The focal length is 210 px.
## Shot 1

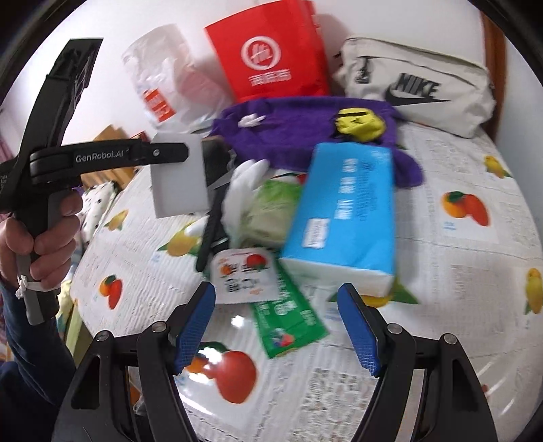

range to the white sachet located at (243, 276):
0.199 meters.
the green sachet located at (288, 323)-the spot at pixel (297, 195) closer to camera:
The green sachet located at (288, 323).
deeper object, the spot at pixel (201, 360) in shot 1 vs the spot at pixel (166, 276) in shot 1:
The spot at pixel (166, 276) in shot 1.
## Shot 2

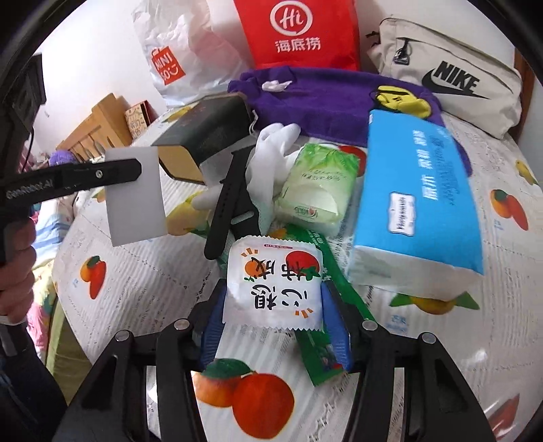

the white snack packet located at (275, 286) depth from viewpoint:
0.111 meters.
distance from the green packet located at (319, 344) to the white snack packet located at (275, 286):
0.050 meters.
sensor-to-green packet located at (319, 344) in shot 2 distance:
0.116 meters.
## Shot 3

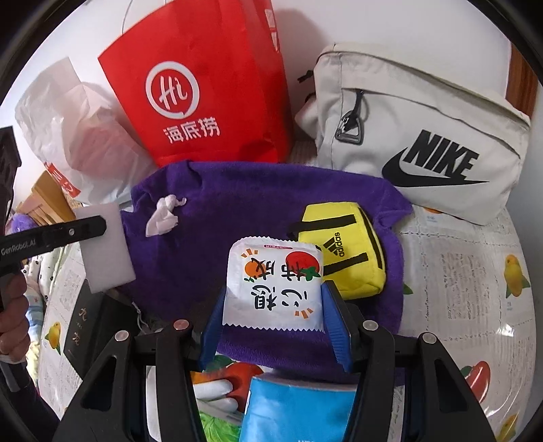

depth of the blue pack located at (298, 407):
0.092 meters.
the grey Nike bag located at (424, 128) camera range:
0.155 meters.
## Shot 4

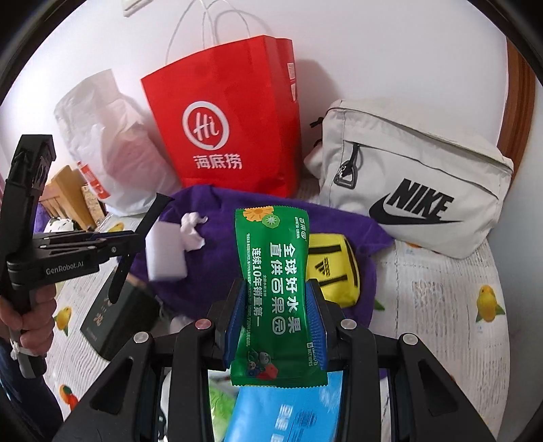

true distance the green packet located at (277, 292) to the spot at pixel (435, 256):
0.284 meters.
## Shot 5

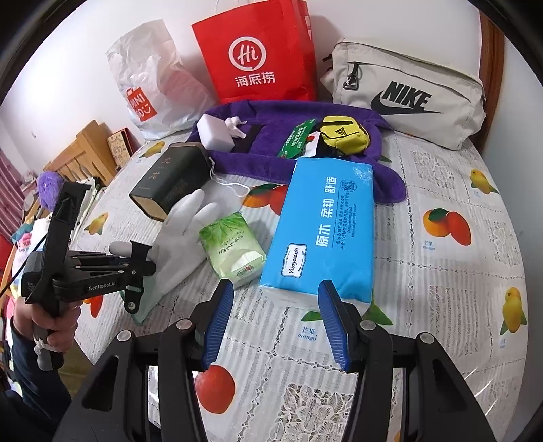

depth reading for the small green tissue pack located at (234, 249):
0.210 meters.
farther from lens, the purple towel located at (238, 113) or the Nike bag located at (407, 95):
The purple towel.
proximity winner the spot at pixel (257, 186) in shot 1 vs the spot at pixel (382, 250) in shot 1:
The spot at pixel (382, 250) in shot 1.
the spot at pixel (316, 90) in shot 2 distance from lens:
0.318 meters.
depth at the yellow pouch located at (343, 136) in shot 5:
0.290 meters.
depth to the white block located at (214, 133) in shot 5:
0.310 meters.
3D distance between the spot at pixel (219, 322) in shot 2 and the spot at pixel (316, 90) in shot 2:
0.391 meters.
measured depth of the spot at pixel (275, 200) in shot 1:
0.227 meters.
